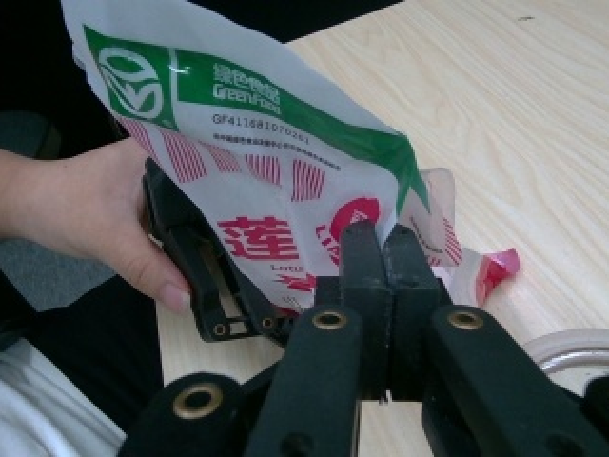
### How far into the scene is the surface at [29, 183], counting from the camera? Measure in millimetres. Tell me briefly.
The distance from the camera to the surface at [29, 183] is 230 mm.

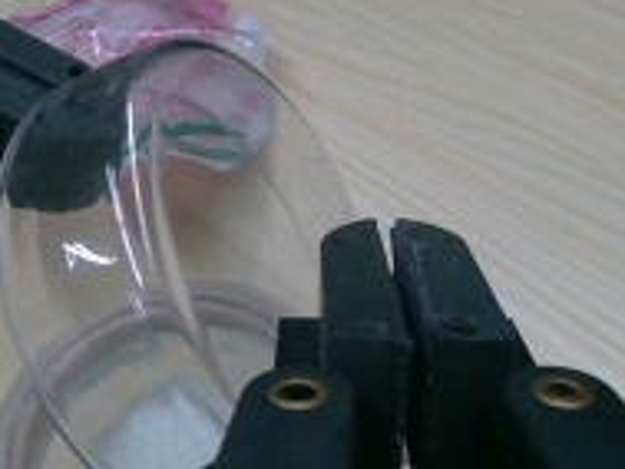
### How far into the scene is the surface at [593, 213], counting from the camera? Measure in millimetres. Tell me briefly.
The distance from the camera to the surface at [593, 213] is 303 mm.

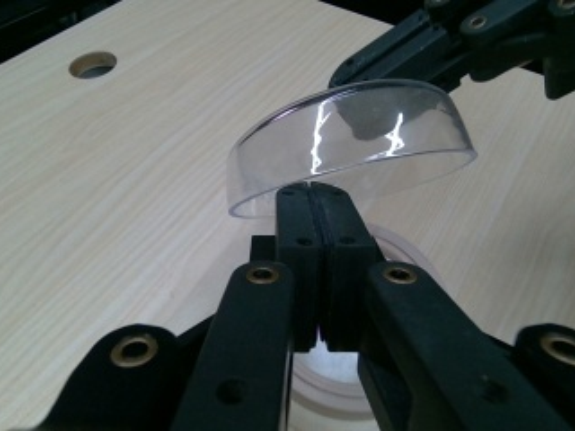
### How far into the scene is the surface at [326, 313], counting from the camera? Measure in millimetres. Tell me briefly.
The distance from the camera to the surface at [326, 313] is 86 mm.

